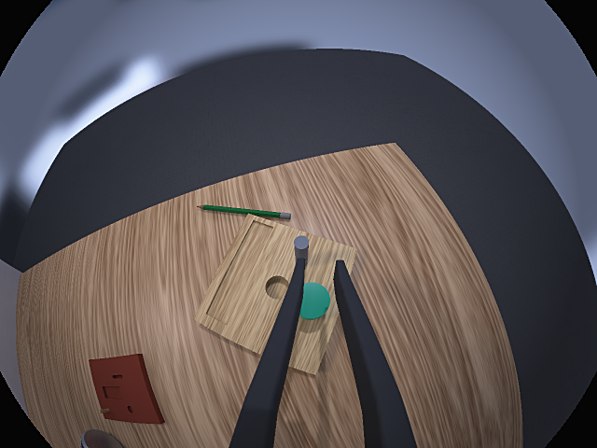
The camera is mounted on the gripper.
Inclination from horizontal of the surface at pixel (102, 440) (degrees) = 90
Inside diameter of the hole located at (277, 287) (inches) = 1
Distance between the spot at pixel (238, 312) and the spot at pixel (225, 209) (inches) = 5
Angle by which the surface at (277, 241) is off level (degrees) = 0
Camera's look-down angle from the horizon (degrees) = 60
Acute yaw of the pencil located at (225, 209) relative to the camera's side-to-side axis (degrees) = 8
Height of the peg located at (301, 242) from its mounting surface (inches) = 2
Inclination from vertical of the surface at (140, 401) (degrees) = 90
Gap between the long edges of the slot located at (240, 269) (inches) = 1
